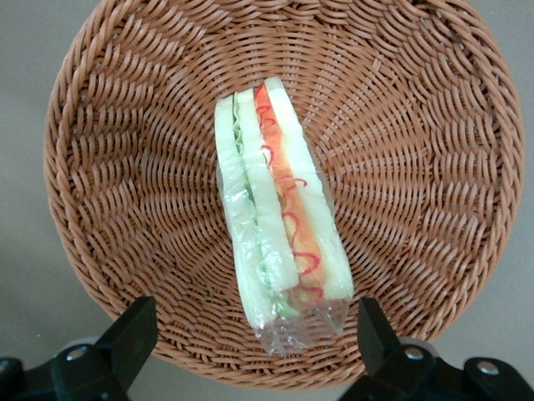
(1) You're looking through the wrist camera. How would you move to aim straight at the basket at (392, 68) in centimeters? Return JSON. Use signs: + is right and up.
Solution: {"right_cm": 8.6, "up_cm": 12.4}
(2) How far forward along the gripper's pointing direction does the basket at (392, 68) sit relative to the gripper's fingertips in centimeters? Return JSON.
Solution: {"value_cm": 9.2}
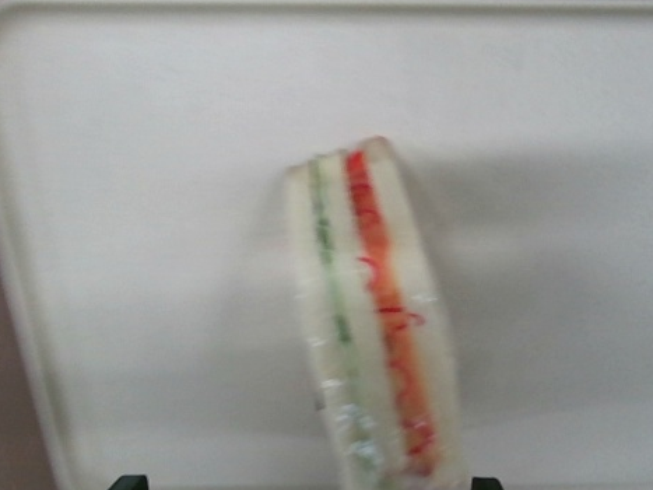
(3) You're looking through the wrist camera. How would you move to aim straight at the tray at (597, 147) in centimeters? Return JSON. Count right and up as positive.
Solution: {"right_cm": 12.3, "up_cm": 11.1}
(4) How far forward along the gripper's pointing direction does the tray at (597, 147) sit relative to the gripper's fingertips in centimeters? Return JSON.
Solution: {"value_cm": 10.0}
